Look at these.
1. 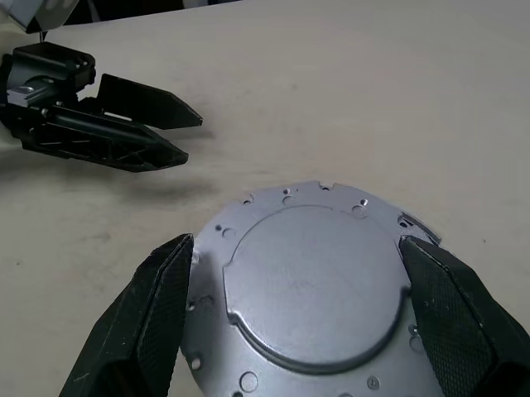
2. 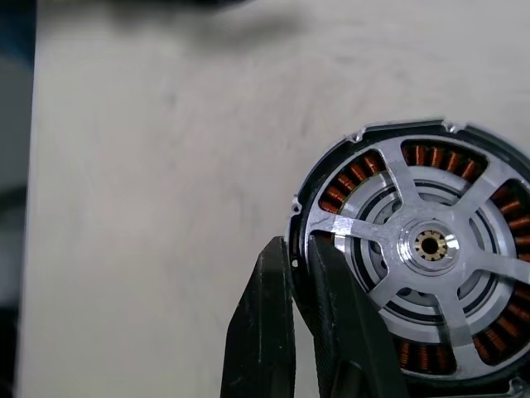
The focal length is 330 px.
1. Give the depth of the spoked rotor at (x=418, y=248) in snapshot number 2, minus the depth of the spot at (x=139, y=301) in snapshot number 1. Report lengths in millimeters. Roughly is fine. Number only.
22
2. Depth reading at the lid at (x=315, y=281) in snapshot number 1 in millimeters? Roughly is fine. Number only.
95
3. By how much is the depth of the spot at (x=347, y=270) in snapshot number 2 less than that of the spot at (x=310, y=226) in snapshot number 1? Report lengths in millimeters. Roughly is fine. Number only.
31
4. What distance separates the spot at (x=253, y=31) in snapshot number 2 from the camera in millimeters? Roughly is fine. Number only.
180
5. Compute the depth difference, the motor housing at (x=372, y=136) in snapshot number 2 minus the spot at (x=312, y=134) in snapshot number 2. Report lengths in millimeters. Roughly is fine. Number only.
-64
